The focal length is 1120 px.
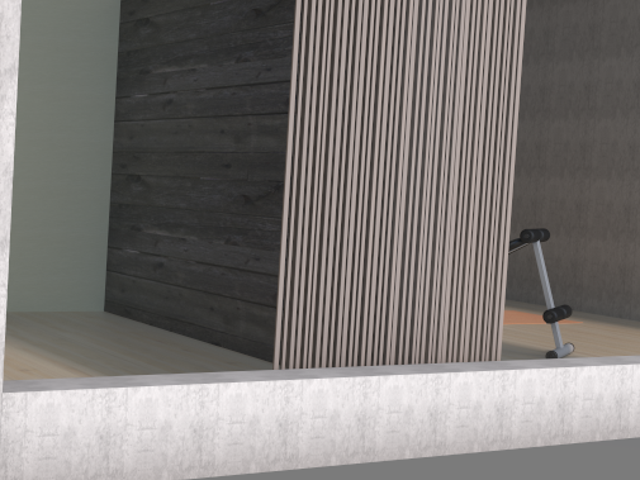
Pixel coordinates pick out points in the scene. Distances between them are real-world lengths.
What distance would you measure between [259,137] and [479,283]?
1804 mm

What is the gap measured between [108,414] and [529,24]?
304 inches

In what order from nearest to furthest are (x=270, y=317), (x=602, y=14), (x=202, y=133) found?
(x=270, y=317)
(x=202, y=133)
(x=602, y=14)

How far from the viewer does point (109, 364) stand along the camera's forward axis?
17.7 ft

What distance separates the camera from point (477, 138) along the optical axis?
14.8 ft

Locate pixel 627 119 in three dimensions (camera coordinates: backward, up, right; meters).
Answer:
(-9.42, 0.97, 2.47)

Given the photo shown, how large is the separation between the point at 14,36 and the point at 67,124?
4.15 meters

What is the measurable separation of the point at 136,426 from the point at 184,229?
10.4 feet

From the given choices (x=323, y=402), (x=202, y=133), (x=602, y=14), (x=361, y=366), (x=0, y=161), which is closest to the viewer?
(x=0, y=161)

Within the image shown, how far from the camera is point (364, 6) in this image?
415cm

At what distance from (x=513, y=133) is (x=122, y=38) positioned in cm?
354

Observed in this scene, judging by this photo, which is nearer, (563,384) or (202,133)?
(563,384)

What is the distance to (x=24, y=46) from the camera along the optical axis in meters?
7.02

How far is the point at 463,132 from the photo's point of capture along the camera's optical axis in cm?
449

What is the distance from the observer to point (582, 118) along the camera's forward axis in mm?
9806

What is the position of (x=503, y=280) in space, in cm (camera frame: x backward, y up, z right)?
(-466, -16, 74)

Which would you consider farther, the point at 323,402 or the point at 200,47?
the point at 200,47

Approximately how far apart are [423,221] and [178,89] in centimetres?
276

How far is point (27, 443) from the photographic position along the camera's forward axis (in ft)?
10.8

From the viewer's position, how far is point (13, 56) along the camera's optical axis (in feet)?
10.4

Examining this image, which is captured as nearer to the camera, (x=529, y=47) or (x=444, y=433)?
(x=444, y=433)

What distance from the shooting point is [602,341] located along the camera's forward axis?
7.78 meters

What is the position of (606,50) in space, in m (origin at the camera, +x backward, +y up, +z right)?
(-9.62, 1.57, 2.35)
